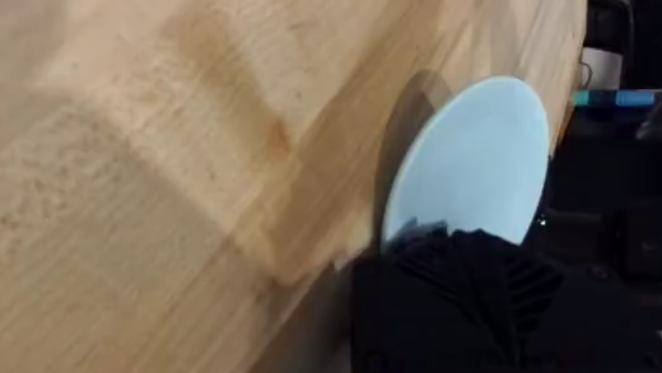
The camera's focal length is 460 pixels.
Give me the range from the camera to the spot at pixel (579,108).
2.139m

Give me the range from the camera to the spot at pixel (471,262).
0.164m

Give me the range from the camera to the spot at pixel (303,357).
0.146m

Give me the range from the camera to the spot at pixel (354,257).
0.169m

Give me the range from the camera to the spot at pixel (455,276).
0.159m

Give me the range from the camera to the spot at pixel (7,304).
0.073m

